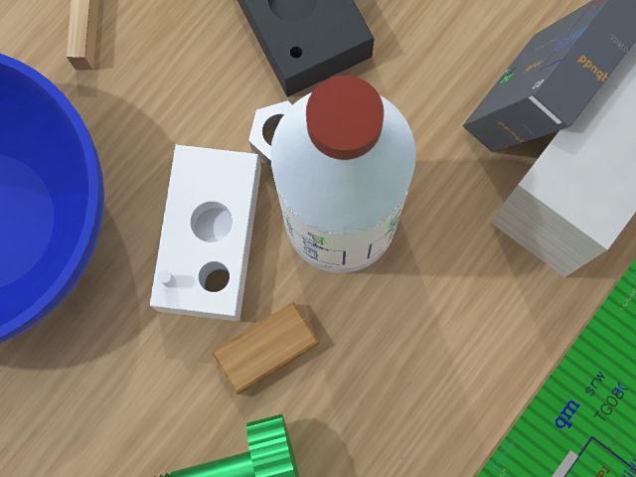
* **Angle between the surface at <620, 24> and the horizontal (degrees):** 15°
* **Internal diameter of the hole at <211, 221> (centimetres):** 2.3 cm
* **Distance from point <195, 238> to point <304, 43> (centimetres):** 12.7 cm
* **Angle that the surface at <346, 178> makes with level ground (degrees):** 62°
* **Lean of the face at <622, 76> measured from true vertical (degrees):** 90°
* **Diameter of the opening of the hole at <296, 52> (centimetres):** 0.7 cm
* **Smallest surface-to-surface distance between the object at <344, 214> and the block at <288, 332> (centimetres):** 2.4 cm
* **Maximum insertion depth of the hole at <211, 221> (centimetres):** 1.7 cm
